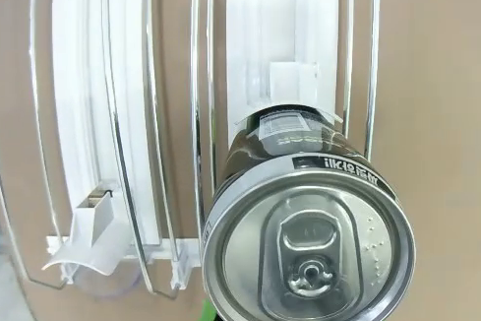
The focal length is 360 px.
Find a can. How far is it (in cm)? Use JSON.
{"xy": [308, 241], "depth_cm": 8.5}
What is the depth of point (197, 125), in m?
0.215
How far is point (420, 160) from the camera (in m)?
0.231
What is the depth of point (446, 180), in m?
0.237
